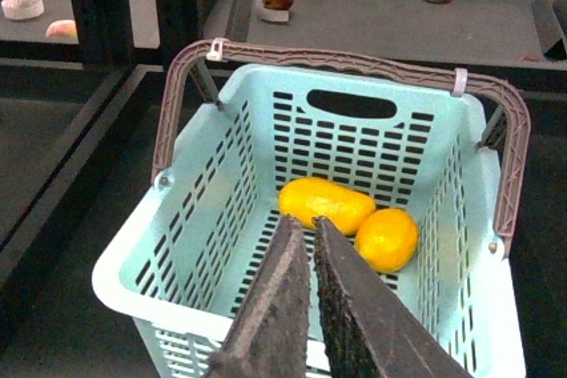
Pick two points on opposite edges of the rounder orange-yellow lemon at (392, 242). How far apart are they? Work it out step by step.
Physical size ≈ 6.5 cm
Edge pixels: (367, 218), (410, 260)
Apparent size = √((410 - 367)² + (260 - 218)²) = 60 px
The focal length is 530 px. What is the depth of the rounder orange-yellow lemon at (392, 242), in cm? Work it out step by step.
Depth = focal length · physical size / apparent size = 530 · 6.5 / 60 = 57.4 cm
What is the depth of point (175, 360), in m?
0.407
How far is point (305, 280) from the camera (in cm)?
8.2
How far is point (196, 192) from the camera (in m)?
0.512
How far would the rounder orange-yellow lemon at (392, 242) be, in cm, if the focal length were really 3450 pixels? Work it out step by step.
Depth = focal length · physical size / apparent size = 3450 · 6.5 / 60 = 373.8 cm
